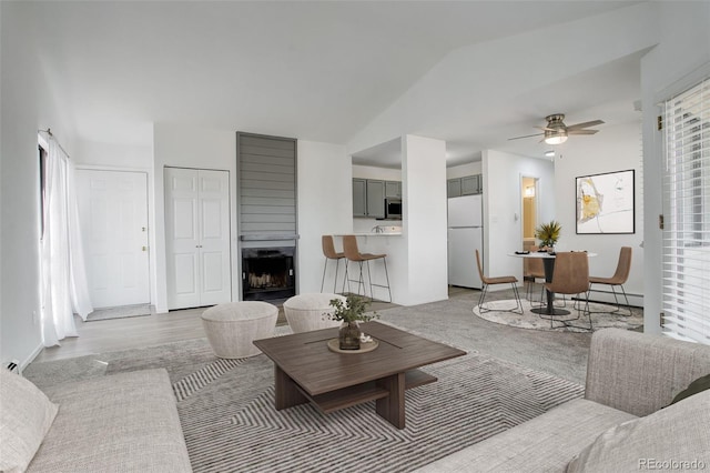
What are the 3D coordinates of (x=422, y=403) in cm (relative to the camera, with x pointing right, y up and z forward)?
(41, -103, 226)

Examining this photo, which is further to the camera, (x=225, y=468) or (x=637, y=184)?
(x=637, y=184)

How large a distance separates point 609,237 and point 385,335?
4622 millimetres

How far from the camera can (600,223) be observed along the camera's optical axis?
5484 millimetres

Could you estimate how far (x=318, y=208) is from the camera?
21.3 ft

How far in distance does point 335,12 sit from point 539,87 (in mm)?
2185

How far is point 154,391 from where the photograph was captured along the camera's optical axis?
5.27ft

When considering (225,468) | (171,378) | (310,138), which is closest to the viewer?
(225,468)

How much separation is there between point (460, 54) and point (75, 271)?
5.86 metres

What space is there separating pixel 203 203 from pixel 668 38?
552 centimetres

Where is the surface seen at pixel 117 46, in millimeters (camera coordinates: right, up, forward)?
(-2336, 1867, 3596)

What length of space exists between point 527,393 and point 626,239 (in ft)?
13.5

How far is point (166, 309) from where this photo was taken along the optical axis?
521 centimetres

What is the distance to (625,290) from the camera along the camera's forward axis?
5.26 meters

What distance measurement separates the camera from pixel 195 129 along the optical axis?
5.50 metres

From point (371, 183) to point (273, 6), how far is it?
4.46 m

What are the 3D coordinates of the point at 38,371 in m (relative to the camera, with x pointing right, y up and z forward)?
(-2.58, -1.10, 2.99)

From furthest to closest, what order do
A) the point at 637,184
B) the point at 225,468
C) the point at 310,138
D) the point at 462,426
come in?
the point at 310,138 → the point at 637,184 → the point at 462,426 → the point at 225,468

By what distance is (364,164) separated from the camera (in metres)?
7.65

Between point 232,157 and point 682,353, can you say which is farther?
point 232,157

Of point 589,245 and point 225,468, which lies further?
point 589,245

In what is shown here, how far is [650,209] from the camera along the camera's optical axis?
2930 mm

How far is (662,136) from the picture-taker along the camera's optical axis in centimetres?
275
